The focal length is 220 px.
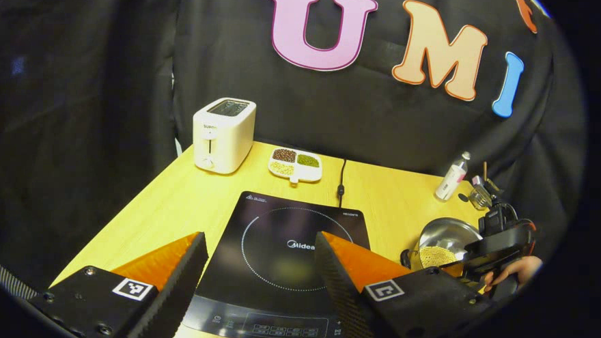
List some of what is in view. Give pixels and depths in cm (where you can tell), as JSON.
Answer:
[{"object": "white toaster", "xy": [224, 134], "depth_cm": 47.9}, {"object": "cooktop", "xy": [282, 234], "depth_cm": 35.9}, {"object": "pot", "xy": [442, 237]}]

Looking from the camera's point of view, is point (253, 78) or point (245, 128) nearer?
point (245, 128)

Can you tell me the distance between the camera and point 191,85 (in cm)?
66.5

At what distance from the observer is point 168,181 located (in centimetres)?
46.8

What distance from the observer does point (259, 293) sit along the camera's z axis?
249mm

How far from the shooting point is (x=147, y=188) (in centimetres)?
42.3

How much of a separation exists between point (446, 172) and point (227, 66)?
0.968 metres

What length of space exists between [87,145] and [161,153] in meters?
0.376

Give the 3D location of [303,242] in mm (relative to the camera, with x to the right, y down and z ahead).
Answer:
(9, 141, 353)

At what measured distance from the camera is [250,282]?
263mm

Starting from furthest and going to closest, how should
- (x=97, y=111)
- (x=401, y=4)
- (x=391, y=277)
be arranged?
(x=401, y=4), (x=97, y=111), (x=391, y=277)

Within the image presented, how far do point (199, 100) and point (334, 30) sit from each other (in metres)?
0.550

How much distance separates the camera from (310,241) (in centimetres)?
35.9

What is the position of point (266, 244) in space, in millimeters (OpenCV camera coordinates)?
(-51, 139, 332)

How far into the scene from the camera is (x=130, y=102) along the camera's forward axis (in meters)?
0.513

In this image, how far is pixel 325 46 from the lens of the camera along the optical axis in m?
0.569

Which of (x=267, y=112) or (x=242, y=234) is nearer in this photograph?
(x=242, y=234)

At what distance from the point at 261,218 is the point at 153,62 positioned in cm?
68.3
